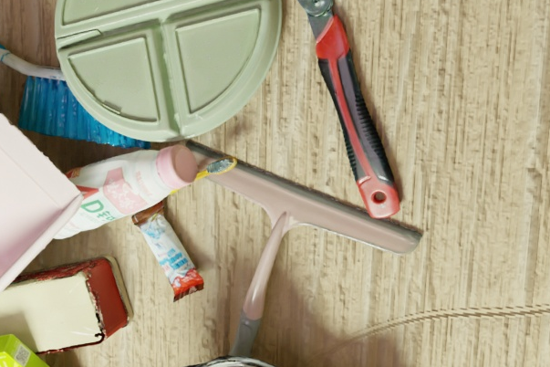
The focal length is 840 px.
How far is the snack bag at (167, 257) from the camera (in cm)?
87.1
